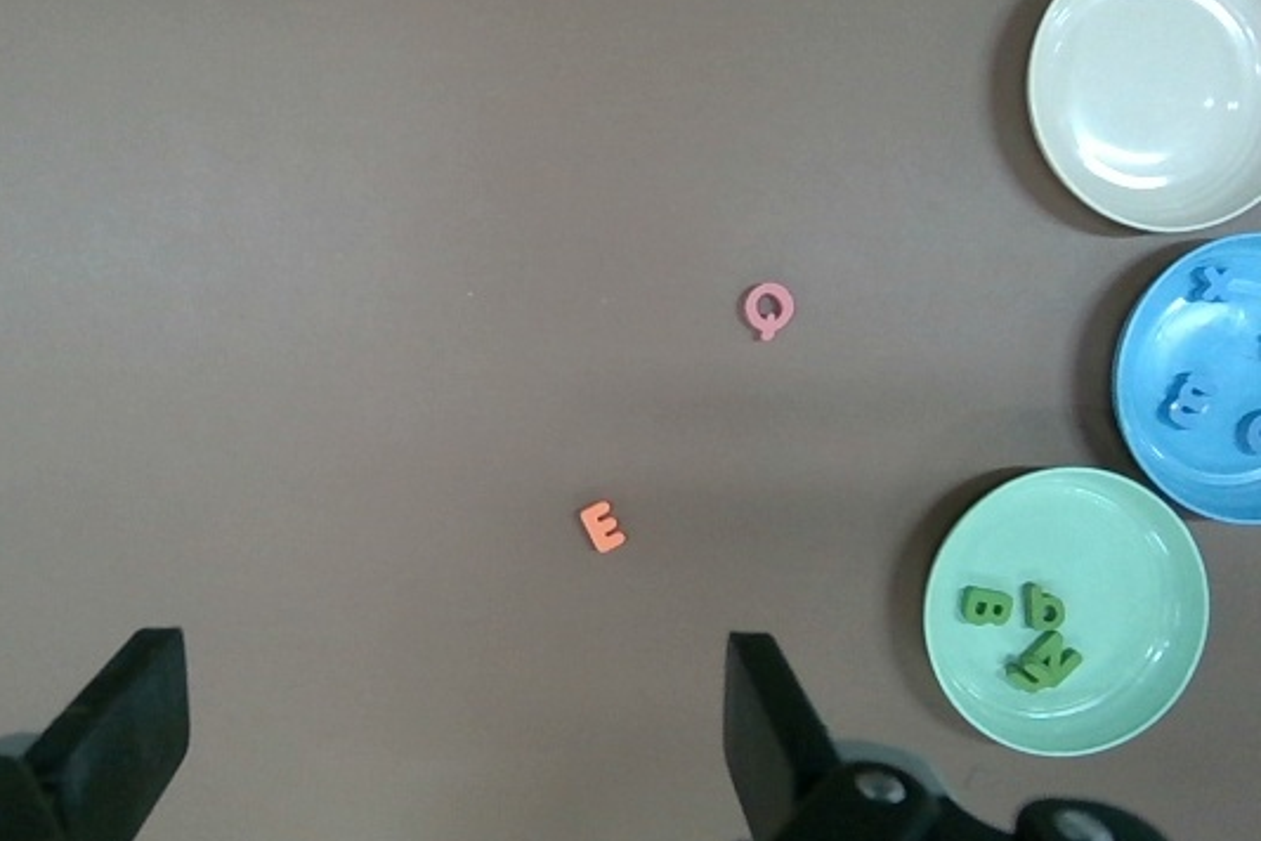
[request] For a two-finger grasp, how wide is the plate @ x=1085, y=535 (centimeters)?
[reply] 19.3
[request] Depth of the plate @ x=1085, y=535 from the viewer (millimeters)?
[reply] 635
